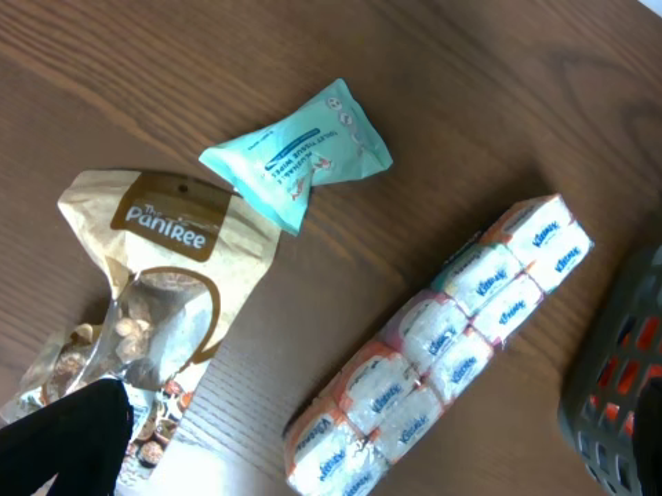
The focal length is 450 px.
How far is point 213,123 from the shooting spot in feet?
1.184

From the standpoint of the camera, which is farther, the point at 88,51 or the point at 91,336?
the point at 88,51

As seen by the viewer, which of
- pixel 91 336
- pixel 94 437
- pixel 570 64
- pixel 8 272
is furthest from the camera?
pixel 570 64

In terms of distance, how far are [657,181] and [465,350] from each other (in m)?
0.270

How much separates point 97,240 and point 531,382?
0.363 meters

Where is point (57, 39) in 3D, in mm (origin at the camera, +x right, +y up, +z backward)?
(-211, 161, -349)

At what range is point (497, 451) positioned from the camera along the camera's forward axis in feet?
1.245

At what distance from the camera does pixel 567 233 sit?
1.028ft

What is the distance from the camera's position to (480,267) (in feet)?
1.024

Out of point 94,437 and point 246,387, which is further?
point 246,387

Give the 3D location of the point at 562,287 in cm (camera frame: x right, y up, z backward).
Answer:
(20.7, -3.5, -39.3)

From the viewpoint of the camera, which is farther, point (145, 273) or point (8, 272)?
point (8, 272)

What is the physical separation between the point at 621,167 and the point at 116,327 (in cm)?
44.4

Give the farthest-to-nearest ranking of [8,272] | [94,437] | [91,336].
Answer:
1. [8,272]
2. [91,336]
3. [94,437]

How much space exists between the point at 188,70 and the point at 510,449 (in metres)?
0.417

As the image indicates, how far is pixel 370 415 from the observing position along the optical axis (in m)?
0.295

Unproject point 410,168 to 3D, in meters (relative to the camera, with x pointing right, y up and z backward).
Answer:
(0.068, 0.068, -0.380)

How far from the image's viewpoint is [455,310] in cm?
31.0

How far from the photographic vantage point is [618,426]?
0.301 m

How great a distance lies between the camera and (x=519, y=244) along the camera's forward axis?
0.311m

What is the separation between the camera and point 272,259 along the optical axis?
35.0 cm

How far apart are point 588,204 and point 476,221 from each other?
0.362ft

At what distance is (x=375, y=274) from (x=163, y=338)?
0.559ft
